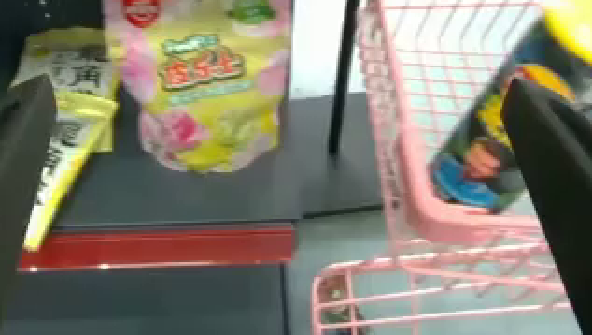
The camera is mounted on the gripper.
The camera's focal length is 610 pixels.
Is the spot at (49, 212) in excess of 34cm from the lens? Answer yes or no.
Yes.

Does the spot at (273, 51) lie farther from the camera than the spot at (60, 49)? Answer yes or no.
No.

Is there a pink-green bag in view? Answer yes or no.
Yes.

